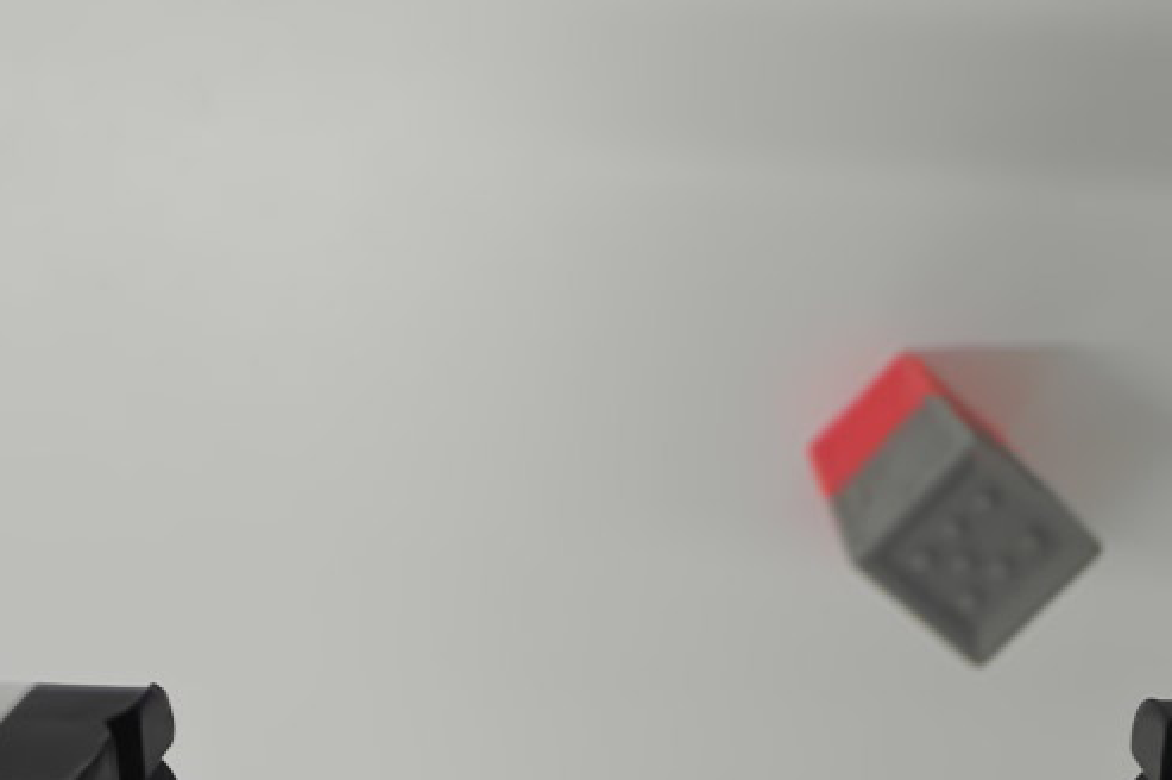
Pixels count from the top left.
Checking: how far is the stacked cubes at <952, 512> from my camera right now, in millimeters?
364 millimeters
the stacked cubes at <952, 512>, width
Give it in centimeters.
5.7 centimeters
